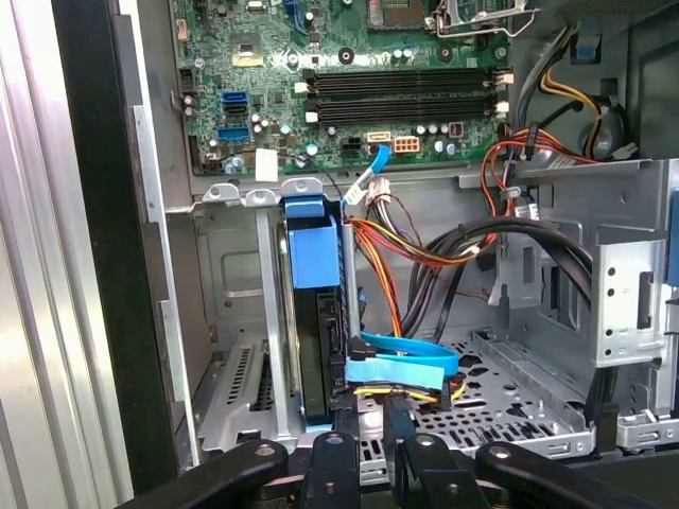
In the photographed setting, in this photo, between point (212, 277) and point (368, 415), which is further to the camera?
point (212, 277)

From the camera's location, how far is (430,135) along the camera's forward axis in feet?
1.08

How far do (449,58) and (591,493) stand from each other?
1.031ft

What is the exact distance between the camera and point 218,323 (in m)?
0.35

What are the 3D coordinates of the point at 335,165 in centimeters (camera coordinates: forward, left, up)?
(32.6, 0.3, 7.3)

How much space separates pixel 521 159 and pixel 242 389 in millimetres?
271

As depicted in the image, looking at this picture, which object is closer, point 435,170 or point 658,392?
point 658,392

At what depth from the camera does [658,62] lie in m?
0.32

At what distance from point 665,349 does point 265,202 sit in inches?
8.36

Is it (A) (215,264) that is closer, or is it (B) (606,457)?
(B) (606,457)

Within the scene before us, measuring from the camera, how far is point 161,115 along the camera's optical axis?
258mm

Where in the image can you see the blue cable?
(403,366)

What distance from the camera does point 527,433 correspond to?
0.750 ft

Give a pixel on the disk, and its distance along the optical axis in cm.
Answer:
(314, 317), 19.8 cm

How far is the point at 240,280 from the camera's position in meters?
0.35

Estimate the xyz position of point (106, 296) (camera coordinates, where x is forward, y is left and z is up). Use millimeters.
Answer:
(165, 92, -14)

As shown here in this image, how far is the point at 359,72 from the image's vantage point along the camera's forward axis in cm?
31.4

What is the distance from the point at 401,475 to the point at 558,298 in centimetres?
25.6

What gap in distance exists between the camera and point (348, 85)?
1.031 ft
